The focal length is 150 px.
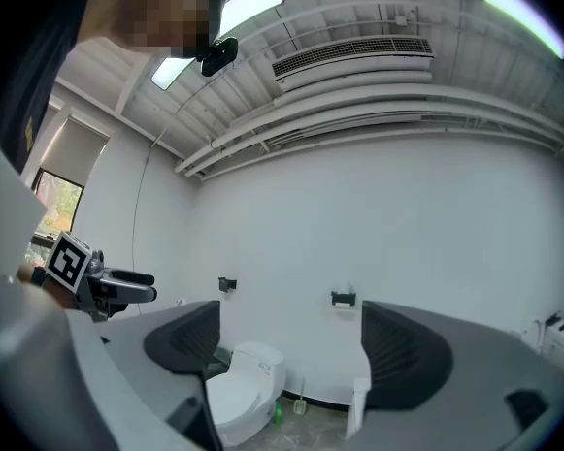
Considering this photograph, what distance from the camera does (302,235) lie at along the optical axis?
120.2 cm

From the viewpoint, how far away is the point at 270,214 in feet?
4.642

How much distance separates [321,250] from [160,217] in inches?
83.68

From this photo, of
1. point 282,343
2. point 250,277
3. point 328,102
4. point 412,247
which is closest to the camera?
point 412,247

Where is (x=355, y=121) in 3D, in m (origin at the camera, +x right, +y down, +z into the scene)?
(0.666, -0.957, 1.085)

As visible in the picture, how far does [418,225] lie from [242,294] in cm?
159.8

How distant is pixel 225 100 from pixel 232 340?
250.5 centimetres

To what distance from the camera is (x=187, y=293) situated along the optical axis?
171.2 centimetres

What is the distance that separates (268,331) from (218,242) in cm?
110.2

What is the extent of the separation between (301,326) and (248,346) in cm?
42.7

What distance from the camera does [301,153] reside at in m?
1.456

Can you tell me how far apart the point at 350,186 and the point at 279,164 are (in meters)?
0.827

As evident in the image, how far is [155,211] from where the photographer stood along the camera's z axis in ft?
5.427

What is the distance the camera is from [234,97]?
46.91 inches

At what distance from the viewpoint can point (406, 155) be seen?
943 millimetres

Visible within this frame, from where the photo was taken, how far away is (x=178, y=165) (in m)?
1.839

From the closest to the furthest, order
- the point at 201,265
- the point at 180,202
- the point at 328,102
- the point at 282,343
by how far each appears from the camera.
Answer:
1. the point at 328,102
2. the point at 282,343
3. the point at 201,265
4. the point at 180,202

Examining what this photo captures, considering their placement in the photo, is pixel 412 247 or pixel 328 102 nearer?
pixel 412 247

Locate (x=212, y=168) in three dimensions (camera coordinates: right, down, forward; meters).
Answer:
(-1.154, -0.947, 2.206)

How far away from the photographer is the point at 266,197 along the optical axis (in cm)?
150.0

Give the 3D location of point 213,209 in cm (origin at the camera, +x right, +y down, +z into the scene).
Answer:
(-94.3, -22.8, 189.5)

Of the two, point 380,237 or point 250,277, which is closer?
point 380,237

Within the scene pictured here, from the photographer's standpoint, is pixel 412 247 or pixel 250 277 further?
pixel 250 277
